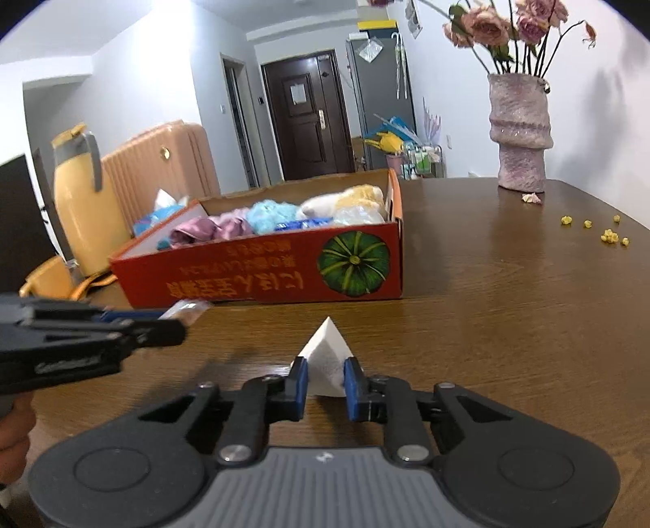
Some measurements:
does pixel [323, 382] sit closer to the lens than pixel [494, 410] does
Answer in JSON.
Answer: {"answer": false}
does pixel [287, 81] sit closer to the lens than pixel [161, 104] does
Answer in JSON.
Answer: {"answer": false}
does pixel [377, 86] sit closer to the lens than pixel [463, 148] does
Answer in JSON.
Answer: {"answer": false}
